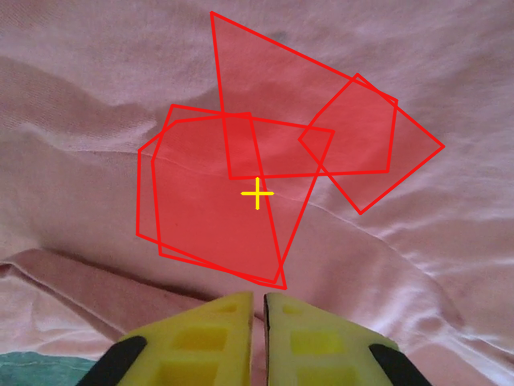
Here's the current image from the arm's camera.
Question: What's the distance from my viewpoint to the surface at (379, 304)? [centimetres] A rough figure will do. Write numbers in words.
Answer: sixteen centimetres

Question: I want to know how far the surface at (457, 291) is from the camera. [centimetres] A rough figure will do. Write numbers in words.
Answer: fifteen centimetres

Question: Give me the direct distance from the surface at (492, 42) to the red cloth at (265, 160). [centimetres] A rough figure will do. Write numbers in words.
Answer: seven centimetres

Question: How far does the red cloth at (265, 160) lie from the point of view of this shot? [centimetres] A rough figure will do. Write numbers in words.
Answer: twelve centimetres

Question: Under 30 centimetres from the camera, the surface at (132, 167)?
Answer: yes

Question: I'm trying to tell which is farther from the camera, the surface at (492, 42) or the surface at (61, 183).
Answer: the surface at (61, 183)

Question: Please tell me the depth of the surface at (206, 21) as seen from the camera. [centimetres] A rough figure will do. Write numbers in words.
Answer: nine centimetres

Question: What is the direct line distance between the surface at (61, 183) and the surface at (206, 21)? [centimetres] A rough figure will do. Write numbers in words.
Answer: nine centimetres

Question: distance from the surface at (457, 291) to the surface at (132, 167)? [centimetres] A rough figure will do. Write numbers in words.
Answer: sixteen centimetres

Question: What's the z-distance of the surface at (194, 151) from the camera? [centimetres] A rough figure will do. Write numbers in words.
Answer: twelve centimetres

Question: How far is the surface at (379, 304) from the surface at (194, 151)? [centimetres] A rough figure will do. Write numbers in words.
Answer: twelve centimetres

